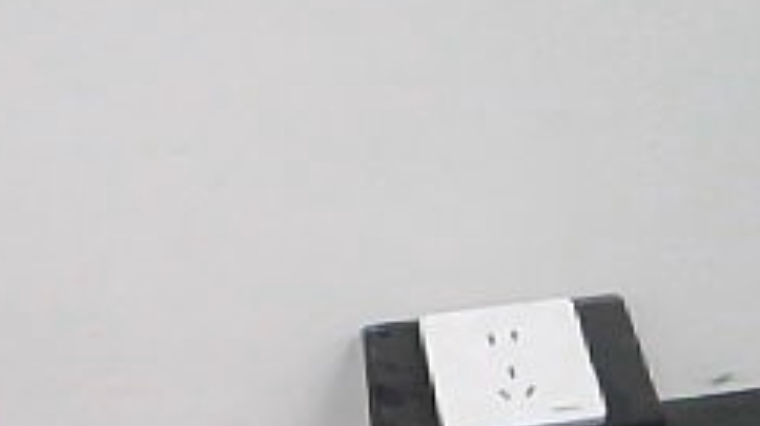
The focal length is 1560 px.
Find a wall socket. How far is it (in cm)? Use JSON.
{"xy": [509, 364], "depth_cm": 83.0}
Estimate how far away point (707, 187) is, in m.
0.85
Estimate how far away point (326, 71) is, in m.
0.82
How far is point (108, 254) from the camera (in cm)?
84.8
